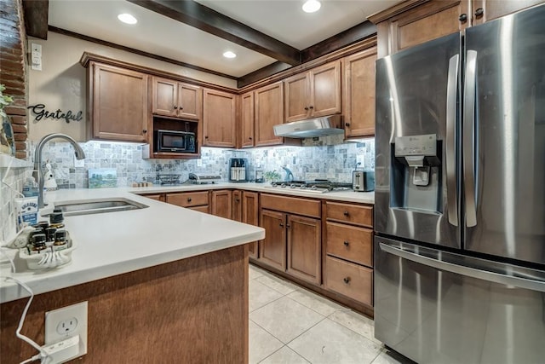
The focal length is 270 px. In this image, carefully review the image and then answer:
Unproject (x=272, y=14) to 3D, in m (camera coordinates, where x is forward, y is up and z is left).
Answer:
(2.33, 1.46, 0.00)

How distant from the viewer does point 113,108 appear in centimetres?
280

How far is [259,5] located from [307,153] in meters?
1.62

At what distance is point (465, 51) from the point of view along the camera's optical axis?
4.43ft

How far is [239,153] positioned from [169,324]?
3.52 meters

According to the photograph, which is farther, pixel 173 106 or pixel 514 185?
pixel 173 106

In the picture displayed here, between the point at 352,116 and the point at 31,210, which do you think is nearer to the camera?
the point at 31,210

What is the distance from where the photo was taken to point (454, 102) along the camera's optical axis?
1354 millimetres

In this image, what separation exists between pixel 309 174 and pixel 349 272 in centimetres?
138

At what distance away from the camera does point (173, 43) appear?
2916mm

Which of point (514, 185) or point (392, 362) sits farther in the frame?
point (392, 362)

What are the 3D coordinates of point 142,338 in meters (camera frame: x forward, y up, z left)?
(0.72, -0.42, 0.35)

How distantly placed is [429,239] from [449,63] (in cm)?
94

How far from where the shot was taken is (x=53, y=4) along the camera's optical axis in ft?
7.29

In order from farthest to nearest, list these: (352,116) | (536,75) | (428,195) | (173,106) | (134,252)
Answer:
(173,106)
(352,116)
(428,195)
(536,75)
(134,252)

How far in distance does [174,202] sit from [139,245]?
221cm

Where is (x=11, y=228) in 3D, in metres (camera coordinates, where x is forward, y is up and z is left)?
(0.86, -0.15, 0.83)

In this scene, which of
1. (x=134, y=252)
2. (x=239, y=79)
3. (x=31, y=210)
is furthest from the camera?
(x=239, y=79)

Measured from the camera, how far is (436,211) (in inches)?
58.5

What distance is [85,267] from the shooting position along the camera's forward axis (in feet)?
1.98

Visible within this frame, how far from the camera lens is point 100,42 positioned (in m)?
2.86

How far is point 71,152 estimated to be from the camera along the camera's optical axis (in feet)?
9.25

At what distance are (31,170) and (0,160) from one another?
1.67m
